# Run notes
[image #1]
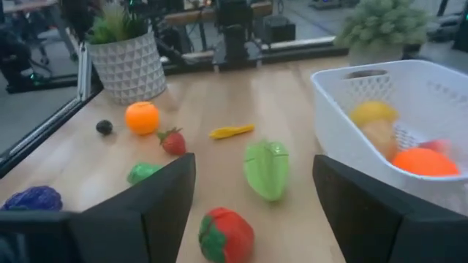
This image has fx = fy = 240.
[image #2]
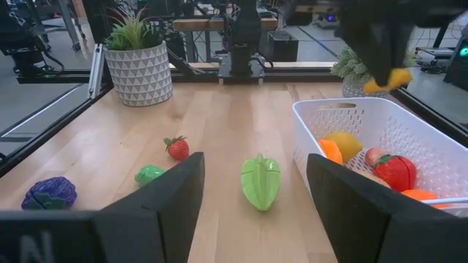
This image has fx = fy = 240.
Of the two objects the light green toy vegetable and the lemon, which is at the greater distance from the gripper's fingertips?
lemon
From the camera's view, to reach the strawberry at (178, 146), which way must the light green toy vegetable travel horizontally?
left
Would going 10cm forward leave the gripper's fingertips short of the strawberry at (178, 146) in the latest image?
Yes
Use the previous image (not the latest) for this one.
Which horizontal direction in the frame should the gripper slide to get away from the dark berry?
right
